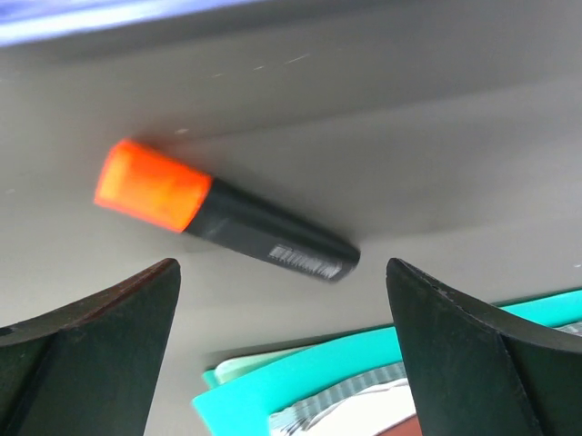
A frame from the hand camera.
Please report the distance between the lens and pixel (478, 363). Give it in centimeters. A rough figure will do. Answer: 8 centimeters
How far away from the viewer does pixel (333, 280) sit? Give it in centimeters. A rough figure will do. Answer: 18 centimeters
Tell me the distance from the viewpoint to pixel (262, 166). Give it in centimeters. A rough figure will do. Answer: 14 centimeters
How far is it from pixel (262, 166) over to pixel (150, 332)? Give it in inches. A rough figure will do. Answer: 3 inches
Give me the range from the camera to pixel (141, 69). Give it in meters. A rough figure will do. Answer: 0.11 meters
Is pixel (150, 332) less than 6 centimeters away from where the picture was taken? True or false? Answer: False
